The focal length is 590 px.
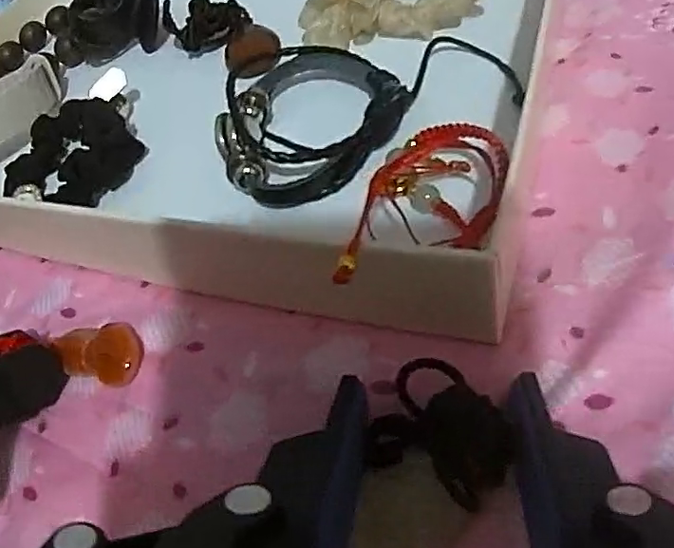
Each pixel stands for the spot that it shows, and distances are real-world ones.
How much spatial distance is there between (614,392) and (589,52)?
134mm

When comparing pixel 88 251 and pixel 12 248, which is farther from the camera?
pixel 12 248

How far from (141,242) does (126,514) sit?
0.069 m

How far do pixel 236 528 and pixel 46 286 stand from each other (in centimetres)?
14.2

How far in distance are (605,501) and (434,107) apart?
0.147 m

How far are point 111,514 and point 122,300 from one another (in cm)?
6.6

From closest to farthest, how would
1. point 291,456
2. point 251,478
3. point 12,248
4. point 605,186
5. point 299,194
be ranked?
point 291,456 → point 251,478 → point 605,186 → point 299,194 → point 12,248

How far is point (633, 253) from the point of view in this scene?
0.440ft

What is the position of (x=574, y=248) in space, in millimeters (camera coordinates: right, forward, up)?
(60, 141, 6)

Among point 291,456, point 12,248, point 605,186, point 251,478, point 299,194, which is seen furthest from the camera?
point 12,248

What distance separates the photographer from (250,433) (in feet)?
0.442

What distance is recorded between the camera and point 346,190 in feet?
0.570

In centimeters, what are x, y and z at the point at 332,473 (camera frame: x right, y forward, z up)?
(-0.1, 8.9, -3.1)

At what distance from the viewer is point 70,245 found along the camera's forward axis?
6.71 inches

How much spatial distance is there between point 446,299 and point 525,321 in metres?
0.024

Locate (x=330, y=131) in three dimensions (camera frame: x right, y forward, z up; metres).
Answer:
(-0.003, 0.191, 0.047)

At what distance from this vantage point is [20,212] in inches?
6.56

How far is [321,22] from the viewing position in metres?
0.229

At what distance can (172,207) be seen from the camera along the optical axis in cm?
19.1

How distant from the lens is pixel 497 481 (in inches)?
4.40

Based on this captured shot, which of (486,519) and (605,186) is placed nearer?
(486,519)

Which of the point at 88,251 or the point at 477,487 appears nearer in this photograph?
the point at 477,487

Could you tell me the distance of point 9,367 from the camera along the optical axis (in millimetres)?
135
